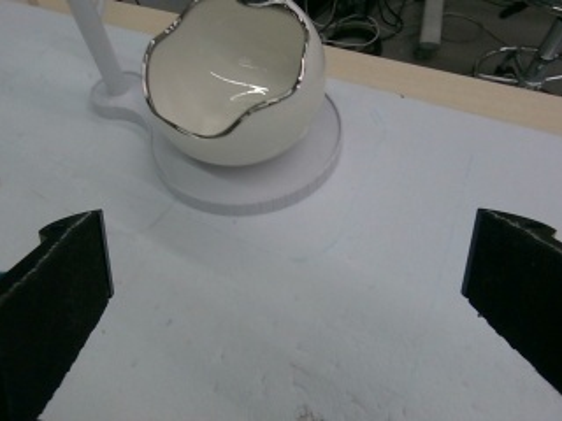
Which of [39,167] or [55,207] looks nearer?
[55,207]

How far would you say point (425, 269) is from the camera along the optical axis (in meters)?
0.269

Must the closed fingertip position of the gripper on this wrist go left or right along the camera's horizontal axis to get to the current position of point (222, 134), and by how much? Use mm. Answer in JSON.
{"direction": "left", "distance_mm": 36}

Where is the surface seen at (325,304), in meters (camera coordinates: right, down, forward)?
(0.029, 0.062, 0.255)

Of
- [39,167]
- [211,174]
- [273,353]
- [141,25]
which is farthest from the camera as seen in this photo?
[141,25]

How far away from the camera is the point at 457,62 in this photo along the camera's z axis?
1.410m

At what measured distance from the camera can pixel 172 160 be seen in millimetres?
310

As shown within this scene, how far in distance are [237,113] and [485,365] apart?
0.259 m

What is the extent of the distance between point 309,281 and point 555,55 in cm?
120.9

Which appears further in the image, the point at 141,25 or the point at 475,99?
the point at 141,25

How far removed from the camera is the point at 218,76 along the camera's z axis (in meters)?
0.320

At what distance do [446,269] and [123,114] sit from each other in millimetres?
307

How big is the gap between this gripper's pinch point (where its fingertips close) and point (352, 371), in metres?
0.153

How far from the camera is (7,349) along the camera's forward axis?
5.5cm

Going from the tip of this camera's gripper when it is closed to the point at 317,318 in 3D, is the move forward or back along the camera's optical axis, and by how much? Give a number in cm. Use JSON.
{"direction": "forward", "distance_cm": 13.7}

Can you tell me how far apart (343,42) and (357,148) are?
1.321m

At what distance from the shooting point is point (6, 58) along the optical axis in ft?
1.426

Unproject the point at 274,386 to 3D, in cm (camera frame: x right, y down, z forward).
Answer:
(-0.4, 10.4, 22.5)

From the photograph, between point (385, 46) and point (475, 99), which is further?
point (385, 46)

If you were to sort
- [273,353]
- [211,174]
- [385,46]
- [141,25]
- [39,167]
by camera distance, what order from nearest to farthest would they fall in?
1. [273,353]
2. [211,174]
3. [39,167]
4. [141,25]
5. [385,46]

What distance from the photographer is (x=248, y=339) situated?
0.241 meters

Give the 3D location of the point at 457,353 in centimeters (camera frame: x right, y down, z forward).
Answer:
(10.5, 8.6, 23.8)

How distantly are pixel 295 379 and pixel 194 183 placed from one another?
161mm

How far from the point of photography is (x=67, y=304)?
0.071m

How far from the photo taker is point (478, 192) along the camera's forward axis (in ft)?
1.004

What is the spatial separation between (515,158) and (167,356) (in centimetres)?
30.6

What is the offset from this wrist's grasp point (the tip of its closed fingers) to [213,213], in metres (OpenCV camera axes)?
(-0.051, -0.006, 0.182)
